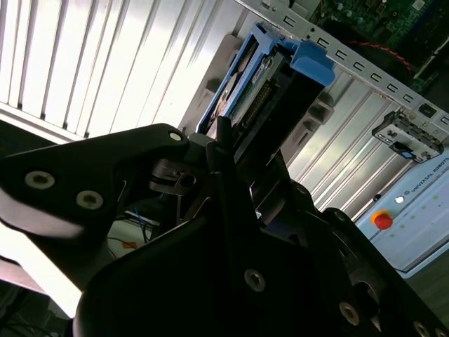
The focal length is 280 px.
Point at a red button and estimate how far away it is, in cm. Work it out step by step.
Pixel: (382, 221)
Endpoints: (377, 215), (389, 227)
Apparent size = √((389 − 377)² + (227 − 215)²) = 17 px
True size ≈ 3.0 cm
Depth = focal length × true size ÷ apparent size = 280 × 3.0 ÷ 17 = 49.4 cm
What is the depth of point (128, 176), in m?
0.094
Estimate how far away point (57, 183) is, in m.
0.070
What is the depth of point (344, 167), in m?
0.526
